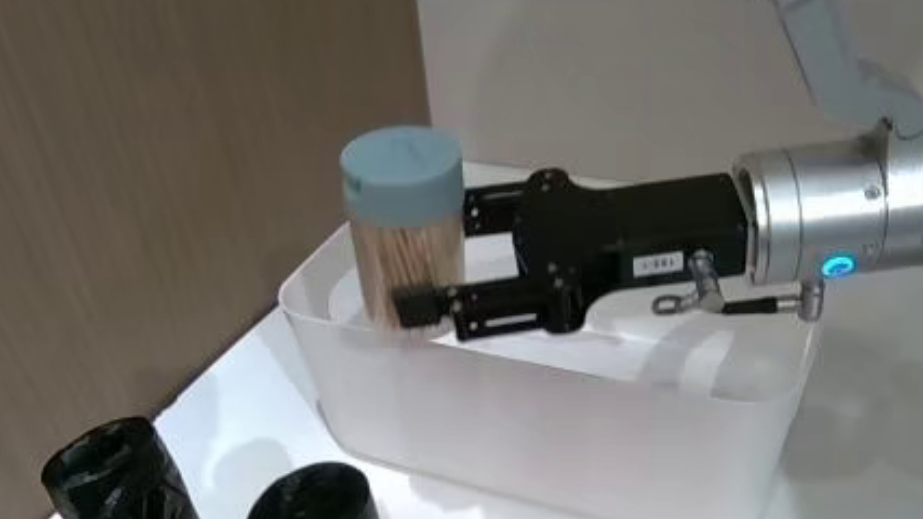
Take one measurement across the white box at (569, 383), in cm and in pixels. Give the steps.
True size ≈ 27.3 cm
Endpoints: (289, 319), (786, 434)
Apparent size = √((786 - 289)² + (434 - 319)²) = 510 px
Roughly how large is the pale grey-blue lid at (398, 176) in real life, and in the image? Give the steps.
True size ≈ 4.8 cm
Endpoints: (343, 180), (462, 172)
Apparent size = √((462 - 343)² + (180 - 172)²) = 119 px
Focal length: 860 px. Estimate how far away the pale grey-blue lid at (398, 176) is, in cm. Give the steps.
Depth = focal length × true size / apparent size = 860 × 4.8 / 119 = 34.7 cm
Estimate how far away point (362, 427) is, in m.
0.527
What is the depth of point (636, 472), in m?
0.445
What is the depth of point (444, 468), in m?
0.517
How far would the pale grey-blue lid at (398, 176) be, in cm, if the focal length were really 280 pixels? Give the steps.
Depth = focal length × true size / apparent size = 280 × 4.8 / 119 = 11.3 cm
